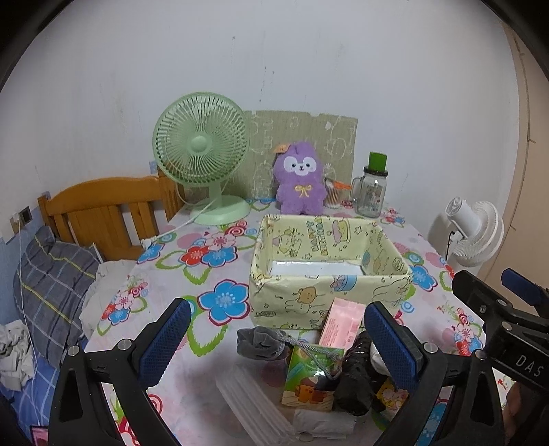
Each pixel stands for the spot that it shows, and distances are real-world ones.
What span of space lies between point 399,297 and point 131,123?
0.855m

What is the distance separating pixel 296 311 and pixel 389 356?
0.167 metres

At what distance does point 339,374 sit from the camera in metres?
0.173

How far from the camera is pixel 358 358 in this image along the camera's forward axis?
0.182 m

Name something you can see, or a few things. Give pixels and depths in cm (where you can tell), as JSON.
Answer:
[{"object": "yellow cartoon-print box", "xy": [329, 271]}, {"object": "green tissue pack", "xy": [311, 377], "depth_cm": 17.7}, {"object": "purple plush", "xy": [301, 178], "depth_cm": 54.2}, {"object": "wooden headboard", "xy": [103, 206], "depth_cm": 62.6}, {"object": "grey pouch", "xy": [261, 341], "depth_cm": 20.9}, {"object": "green desk fan", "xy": [202, 154], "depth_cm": 39.3}]

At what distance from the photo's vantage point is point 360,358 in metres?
0.181

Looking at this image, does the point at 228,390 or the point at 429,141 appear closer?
the point at 228,390

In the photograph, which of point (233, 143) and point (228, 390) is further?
point (233, 143)

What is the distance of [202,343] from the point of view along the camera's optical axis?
0.245 m

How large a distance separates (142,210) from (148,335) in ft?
2.441

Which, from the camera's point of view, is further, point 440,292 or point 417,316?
point 440,292

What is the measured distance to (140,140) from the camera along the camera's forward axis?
1.804 ft

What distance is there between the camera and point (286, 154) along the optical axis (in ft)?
1.843

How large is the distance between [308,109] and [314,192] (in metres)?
0.266

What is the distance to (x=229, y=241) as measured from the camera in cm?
46.2

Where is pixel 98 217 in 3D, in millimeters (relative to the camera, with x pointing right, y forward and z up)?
(-746, 648, 96)

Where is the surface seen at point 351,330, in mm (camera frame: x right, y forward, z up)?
(85, 214, -102)

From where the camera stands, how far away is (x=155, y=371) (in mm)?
62
